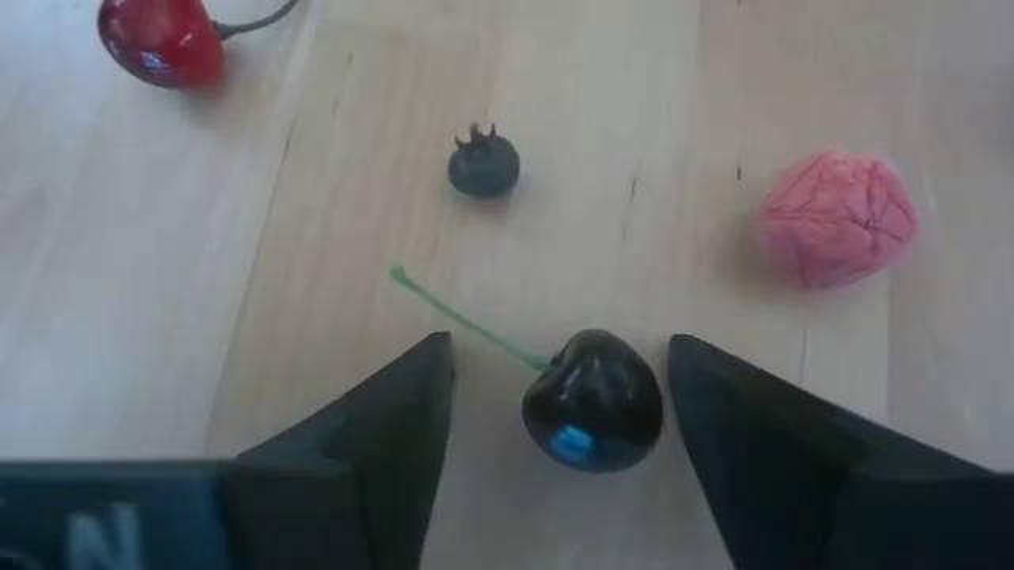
**The red cherry at (159, 35) is not as close as the pink raspberry to which side edge of the photo, right or left?**
right

**If the dark cherry at (593, 399) were pushed sideways until it fit snugly against the red cherry at (159, 35), which way would it travel in the photo, left or right?**
left

**If the photo were mistakenly rotated 180 degrees and then flipped top-to-bottom, which side of centre would the pink raspberry be on, right or left?**
left

